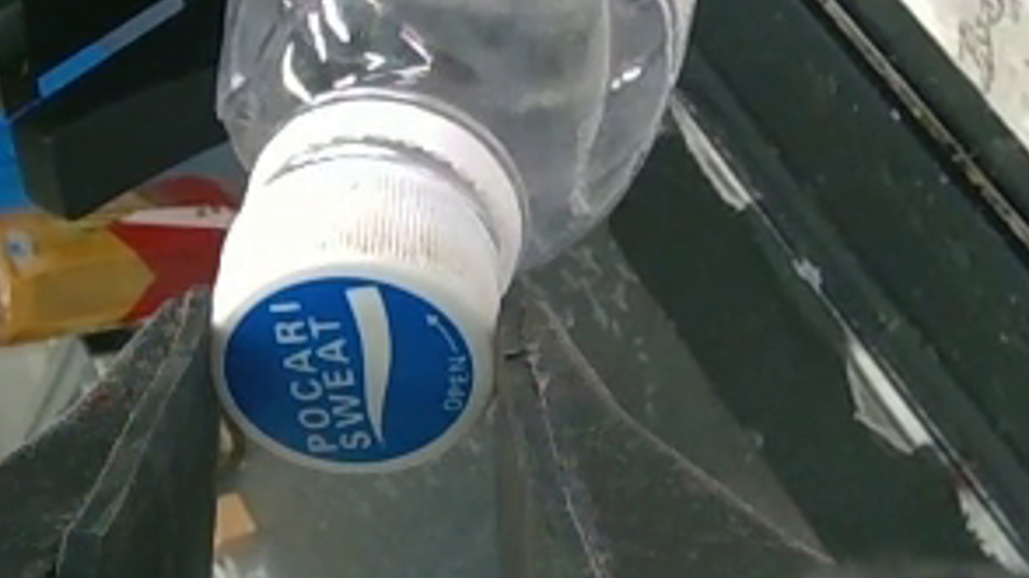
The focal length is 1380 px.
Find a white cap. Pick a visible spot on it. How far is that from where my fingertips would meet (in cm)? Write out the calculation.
Where the fingertips would meet: at (373, 320), depth ≈ 14.9 cm
White cap: at (372, 243), depth ≈ 12.8 cm
Ahead = object depth - fingertip depth = 12.8 - 14.9 = -2.1 cm
Right of the fingertips ≈ 0.1 cm
Down from the fingertips ≈ -1.0 cm
Distance = √(ahead² + right² + down²) = √((-2.1)² + 0.1² + (-1.0)²) = 2.3 cm
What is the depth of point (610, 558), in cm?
7.6
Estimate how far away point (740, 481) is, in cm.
49.4
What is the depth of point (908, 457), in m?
0.44
